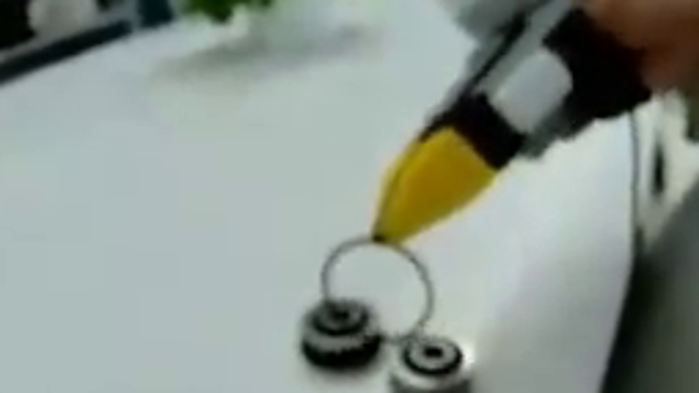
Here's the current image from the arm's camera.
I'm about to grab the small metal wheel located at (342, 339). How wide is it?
About 41 mm.
